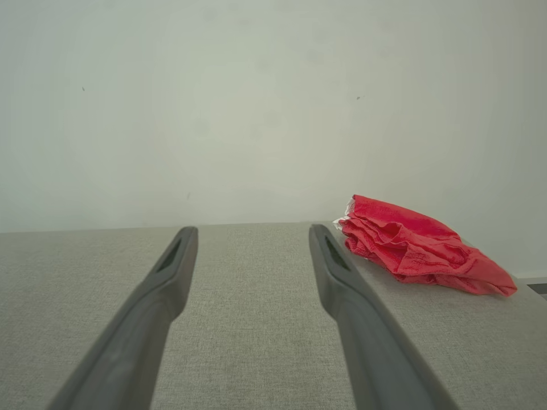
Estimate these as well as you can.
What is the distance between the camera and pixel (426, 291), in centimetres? 30.6 cm
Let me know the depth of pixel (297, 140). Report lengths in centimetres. 61.2 cm
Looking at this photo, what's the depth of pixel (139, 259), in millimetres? 368 mm
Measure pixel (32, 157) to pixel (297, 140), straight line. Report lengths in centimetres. 60.6 cm
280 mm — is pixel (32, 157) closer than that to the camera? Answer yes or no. no
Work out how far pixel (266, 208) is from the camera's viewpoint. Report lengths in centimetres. 66.0 cm
